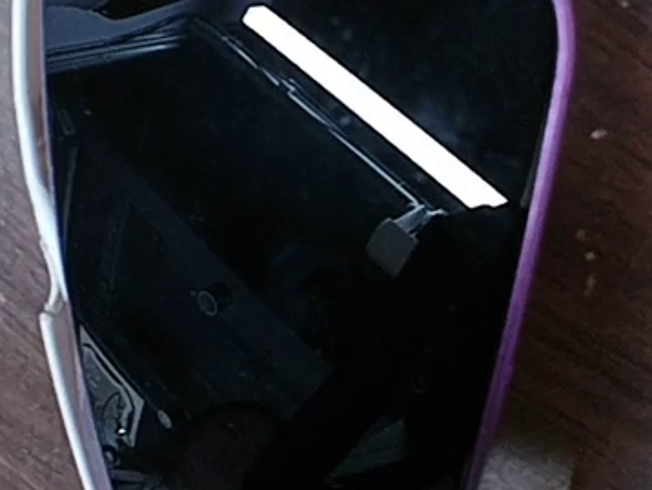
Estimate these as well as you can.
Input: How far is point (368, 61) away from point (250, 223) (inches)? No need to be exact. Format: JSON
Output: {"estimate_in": 1}
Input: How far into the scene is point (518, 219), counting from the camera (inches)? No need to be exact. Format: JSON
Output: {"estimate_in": 3}
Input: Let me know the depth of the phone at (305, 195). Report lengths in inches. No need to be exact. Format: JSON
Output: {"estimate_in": 3}
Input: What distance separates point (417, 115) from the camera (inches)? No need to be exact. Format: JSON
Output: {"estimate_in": 3}
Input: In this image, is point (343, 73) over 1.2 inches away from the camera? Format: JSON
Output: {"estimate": true}
